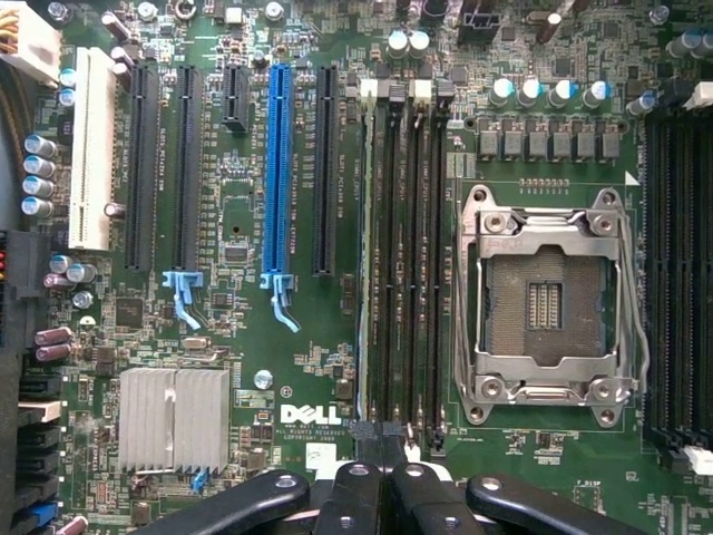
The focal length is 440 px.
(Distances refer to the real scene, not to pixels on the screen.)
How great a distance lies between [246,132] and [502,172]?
0.116 metres

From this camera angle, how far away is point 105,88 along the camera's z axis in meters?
0.191

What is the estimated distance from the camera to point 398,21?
0.648 ft

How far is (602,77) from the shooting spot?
0.194 m

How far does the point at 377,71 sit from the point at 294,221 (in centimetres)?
7.7

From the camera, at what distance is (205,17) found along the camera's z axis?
7.88 inches

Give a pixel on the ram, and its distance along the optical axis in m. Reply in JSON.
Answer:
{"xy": [362, 279], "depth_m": 0.189}

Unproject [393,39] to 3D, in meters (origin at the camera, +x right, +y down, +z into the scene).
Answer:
(0.017, -0.101, 0.189)

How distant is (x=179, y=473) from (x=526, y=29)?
0.826ft

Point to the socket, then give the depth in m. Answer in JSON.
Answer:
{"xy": [545, 297], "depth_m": 0.190}

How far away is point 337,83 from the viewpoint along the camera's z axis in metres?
0.190

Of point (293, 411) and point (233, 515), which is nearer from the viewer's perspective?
point (233, 515)

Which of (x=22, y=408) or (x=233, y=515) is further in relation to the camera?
(x=22, y=408)

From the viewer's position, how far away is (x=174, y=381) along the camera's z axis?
0.187m

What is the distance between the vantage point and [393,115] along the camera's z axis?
0.615 feet

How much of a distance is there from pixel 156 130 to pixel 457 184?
13.7 centimetres

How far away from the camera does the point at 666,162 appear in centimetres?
18.9

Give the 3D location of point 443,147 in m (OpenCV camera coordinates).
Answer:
(0.039, -0.055, 0.192)
